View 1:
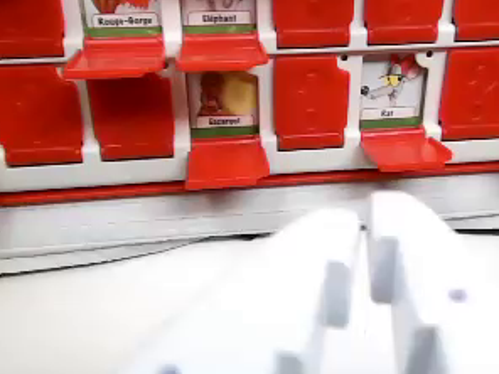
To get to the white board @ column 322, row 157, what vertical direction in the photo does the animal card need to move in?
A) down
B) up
A) down
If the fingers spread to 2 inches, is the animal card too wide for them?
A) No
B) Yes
A) No
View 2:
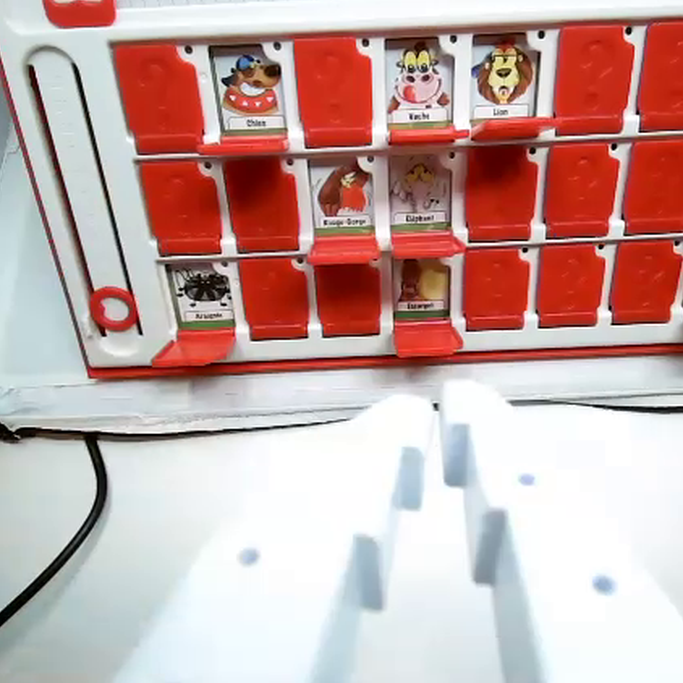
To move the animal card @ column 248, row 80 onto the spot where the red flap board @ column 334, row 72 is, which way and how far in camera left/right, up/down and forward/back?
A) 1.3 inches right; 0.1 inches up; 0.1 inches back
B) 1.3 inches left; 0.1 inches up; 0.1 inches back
A) 1.3 inches right; 0.1 inches up; 0.1 inches back
